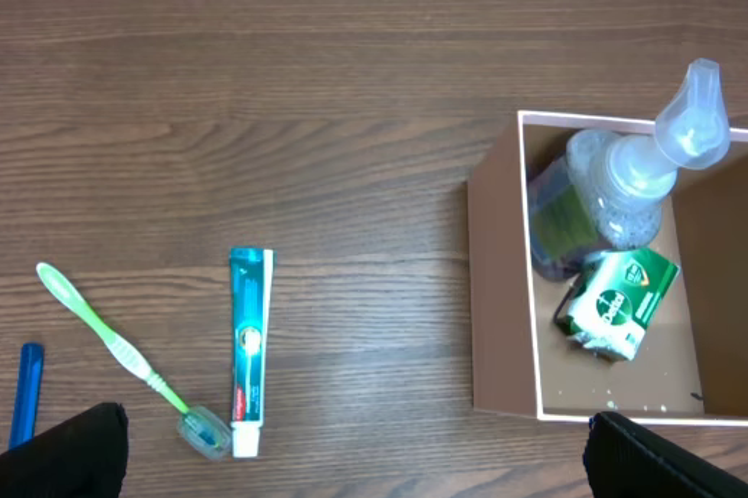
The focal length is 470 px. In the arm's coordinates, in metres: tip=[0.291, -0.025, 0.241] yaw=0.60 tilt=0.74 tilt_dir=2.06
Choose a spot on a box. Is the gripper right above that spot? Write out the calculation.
Box: at (722, 370)
Going straight down, the gripper lands at: (321, 404)
Gap right in the picture ≈ 0.296 m
Gap up in the picture ≈ 0.027 m
Picture right, in the arm's axes = (cos(yaw), sin(yaw)) = (cos(0.60), sin(0.60)) = (0.825, 0.565)
Picture up, in the arm's axes = (-sin(yaw), cos(yaw)) = (-0.565, 0.825)
Move = gap right × picture right + gap up × picture up = 0.296 × (0.825, 0.565) + 0.027 × (-0.565, 0.825) = (0.229, 0.190) m
Goal = tip + move = (0.291, -0.025) + (0.229, 0.190) = (0.520, 0.165) m
Distance to move = √(0.229² + 0.190²) = 0.298 m
Lined up (within 0.02 m)? 0.298 ≥ 0.02, so no
